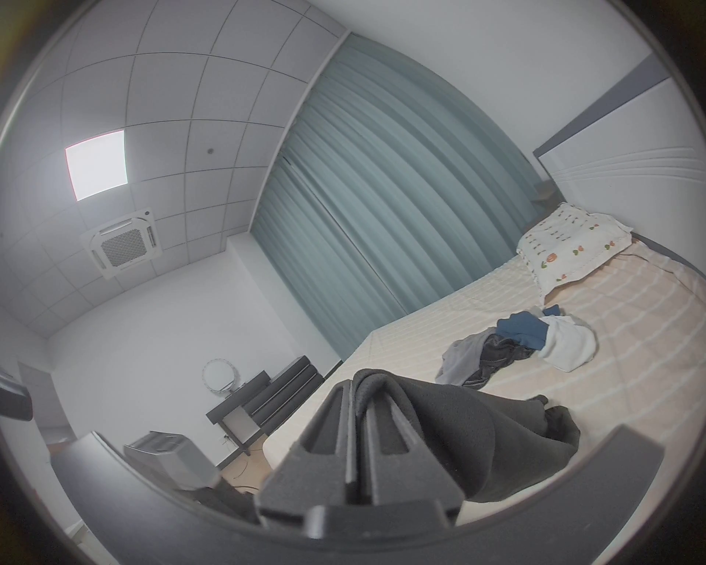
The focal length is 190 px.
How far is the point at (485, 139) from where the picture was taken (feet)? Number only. 3.4
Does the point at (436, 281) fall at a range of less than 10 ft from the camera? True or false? True.
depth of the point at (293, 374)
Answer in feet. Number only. 8.6
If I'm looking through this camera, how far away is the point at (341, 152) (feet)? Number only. 5.6
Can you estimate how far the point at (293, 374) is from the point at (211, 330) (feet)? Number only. 4.8
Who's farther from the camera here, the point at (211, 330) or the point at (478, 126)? point at (211, 330)
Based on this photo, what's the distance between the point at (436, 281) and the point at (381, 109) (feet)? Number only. 5.4
